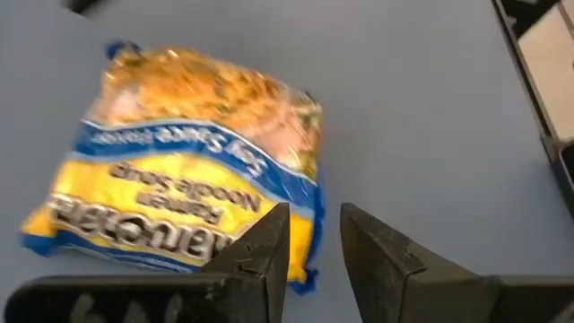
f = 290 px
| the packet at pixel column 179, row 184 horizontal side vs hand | Left. |
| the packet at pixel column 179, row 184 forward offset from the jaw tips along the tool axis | 0.018 m. |
